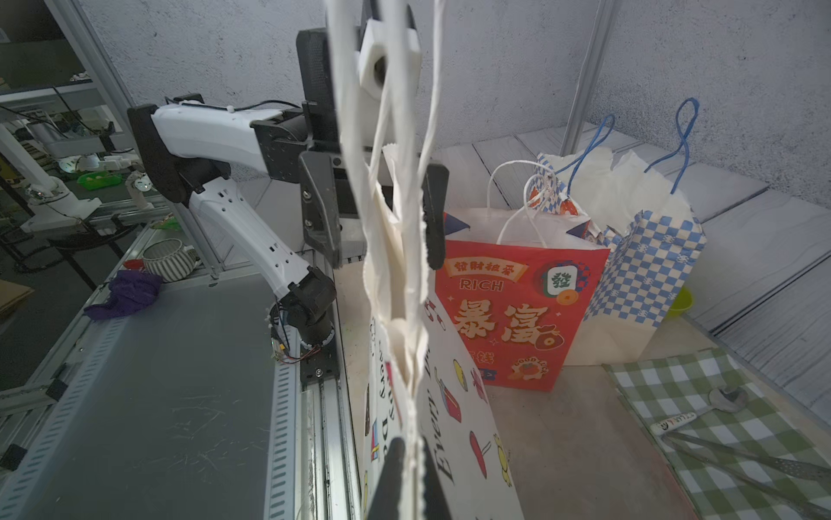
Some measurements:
Still short of the red bag located at (515, 293) after the jaws advance 22 cm straight ahead? yes
What's the horizontal offset of the red bag located at (515, 293) from the tool tip in this view? Report lengths in cm. Leave out the unit. Count left as positive. -13.8
